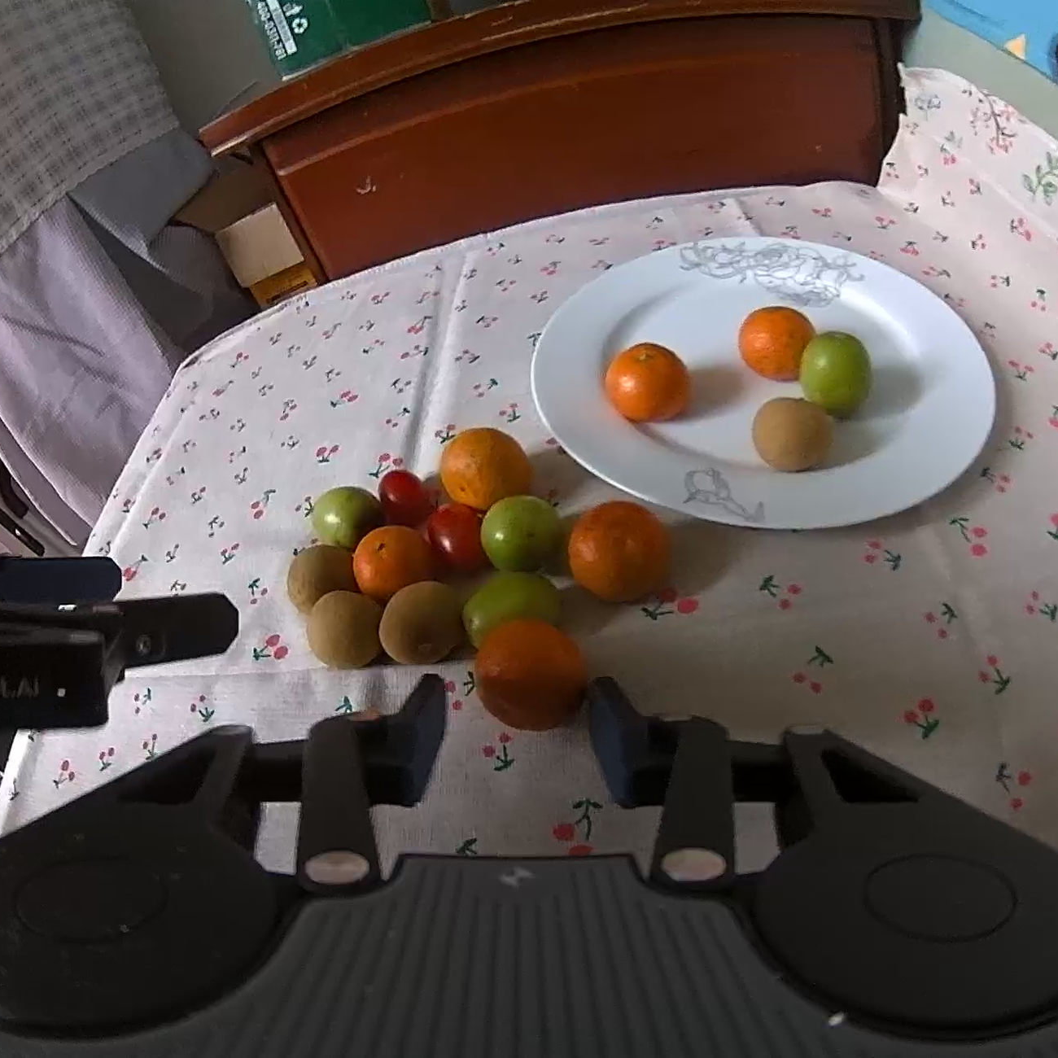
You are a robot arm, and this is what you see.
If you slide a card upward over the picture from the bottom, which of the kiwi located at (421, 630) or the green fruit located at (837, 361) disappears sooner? the kiwi
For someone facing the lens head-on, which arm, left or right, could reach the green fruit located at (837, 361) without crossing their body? left
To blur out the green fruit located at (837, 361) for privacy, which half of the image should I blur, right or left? right
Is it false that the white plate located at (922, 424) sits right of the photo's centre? no
